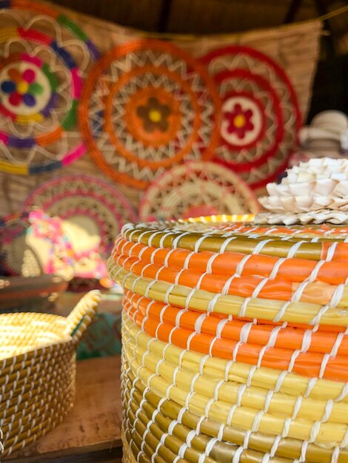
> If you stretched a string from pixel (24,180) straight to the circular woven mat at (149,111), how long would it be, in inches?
15.1 in
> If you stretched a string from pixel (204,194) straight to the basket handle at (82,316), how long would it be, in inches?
31.0 in
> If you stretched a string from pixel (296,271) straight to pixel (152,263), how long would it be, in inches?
7.2 in
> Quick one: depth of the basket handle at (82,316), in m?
0.986 m
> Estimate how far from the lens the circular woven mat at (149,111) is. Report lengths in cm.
166.6 cm
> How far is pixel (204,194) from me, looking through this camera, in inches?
66.9 in
